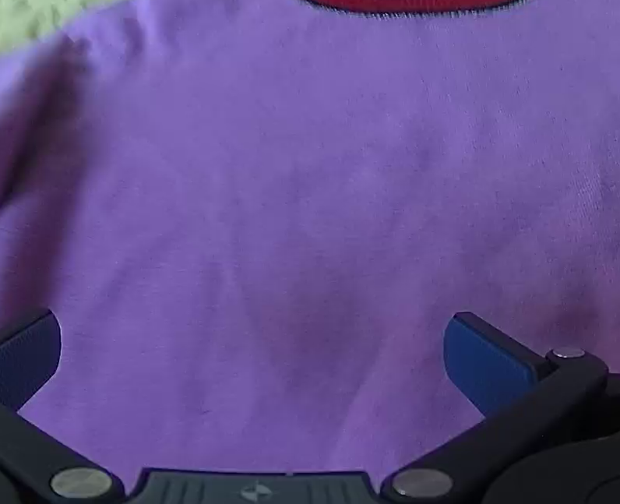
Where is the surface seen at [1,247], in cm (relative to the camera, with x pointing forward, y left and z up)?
(22.2, 13.0, -0.1)

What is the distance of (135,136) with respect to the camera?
0.274m

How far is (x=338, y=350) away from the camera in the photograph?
19.6 centimetres

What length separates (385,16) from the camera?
307 mm

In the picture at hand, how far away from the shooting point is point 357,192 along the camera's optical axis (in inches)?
9.29

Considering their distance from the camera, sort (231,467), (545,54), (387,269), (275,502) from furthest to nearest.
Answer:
(545,54)
(387,269)
(231,467)
(275,502)

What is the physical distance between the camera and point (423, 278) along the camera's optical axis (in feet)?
0.681

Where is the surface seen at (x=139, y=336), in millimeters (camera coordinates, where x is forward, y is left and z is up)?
(207, 62, -32)

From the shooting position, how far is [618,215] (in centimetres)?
20.7

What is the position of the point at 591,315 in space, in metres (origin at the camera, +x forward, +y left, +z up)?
(0.188, -0.099, -0.024)

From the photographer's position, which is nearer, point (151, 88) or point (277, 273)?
point (277, 273)

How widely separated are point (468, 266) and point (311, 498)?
0.516ft

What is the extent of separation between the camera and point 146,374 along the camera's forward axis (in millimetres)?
198

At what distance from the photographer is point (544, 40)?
28.0cm

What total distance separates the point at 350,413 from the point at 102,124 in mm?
195

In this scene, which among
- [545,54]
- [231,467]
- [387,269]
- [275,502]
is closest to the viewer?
[275,502]

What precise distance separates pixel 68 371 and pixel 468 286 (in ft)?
0.485

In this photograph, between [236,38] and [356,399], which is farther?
[236,38]

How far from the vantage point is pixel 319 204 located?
235 mm

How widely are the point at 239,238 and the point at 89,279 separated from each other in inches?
2.49

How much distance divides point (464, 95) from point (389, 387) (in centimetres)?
14.7

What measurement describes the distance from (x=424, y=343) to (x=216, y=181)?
11.5 cm

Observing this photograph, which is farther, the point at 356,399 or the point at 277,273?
the point at 277,273
